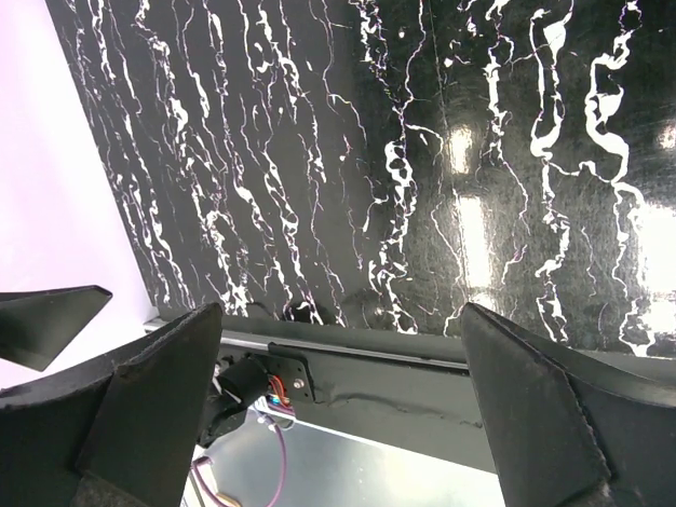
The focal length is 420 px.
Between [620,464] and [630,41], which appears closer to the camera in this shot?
[620,464]

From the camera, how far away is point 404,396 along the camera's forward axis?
490 millimetres

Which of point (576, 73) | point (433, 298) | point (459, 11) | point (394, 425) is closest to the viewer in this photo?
point (576, 73)

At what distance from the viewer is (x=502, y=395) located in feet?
0.371

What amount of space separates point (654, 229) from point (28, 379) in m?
0.831

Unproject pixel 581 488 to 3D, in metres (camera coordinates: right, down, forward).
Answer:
(0.045, 0.043, 0.075)

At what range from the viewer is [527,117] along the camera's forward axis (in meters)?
0.326

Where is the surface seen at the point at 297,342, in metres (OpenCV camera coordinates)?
(-0.055, 0.120, 0.571)

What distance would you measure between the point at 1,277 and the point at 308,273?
0.484 metres

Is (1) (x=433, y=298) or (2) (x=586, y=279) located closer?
(2) (x=586, y=279)

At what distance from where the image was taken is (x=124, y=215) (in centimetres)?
71.5

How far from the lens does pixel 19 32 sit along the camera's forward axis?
0.655m

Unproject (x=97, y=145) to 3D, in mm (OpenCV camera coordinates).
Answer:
(-391, -177, 691)

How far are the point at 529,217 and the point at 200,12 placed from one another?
1.369 feet

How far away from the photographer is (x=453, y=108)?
355mm

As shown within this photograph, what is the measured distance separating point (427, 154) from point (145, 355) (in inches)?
12.98

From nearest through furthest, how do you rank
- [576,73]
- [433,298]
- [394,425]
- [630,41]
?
[630,41]
[576,73]
[433,298]
[394,425]

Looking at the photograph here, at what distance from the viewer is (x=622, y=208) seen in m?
0.309

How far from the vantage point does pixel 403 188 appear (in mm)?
406

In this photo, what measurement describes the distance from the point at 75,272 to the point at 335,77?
0.575 m

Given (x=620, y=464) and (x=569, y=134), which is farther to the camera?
(x=569, y=134)

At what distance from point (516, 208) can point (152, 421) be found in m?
0.329

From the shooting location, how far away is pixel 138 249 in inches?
28.56
